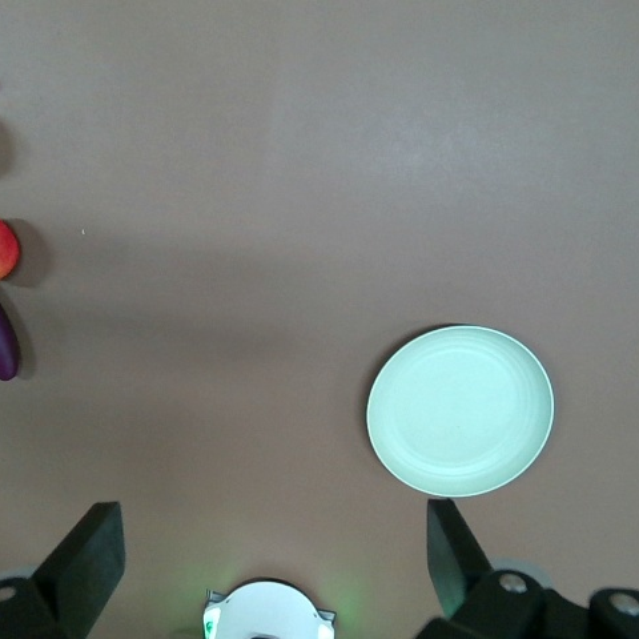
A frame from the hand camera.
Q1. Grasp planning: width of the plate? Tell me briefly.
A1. roughly 22.3 cm

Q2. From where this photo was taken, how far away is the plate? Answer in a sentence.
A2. The depth is 63.7 cm.

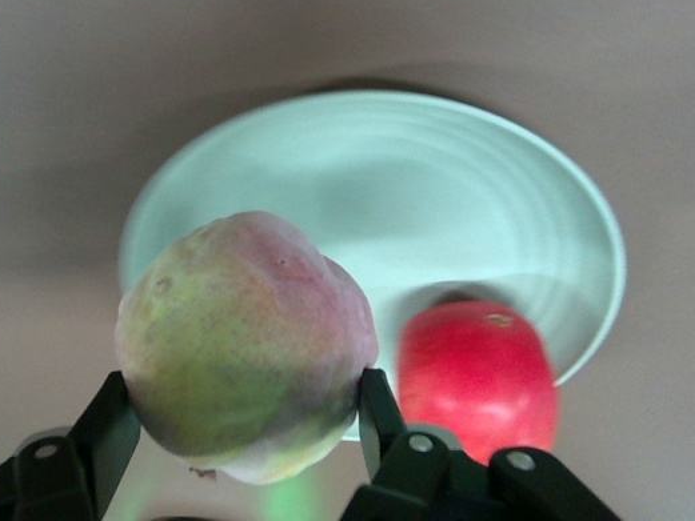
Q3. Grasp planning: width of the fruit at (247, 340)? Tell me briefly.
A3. roughly 7.4 cm

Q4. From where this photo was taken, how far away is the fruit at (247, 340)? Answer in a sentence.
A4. The depth is 13.4 cm.

